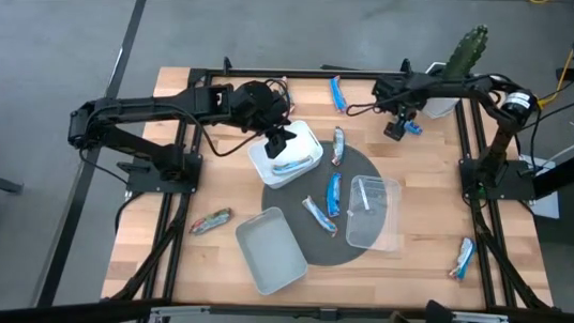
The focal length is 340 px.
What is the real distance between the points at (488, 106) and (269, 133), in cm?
49.1
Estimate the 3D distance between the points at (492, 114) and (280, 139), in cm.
46.6
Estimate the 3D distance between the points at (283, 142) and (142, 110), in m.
0.290
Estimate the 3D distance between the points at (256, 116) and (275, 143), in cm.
7.6
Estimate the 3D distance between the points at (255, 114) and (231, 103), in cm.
7.4
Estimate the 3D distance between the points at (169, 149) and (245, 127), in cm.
27.7
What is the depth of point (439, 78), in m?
0.831
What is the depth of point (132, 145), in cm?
79.7
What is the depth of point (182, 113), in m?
0.680
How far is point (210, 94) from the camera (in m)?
0.703
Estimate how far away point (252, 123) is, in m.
0.775
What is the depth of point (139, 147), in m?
0.818
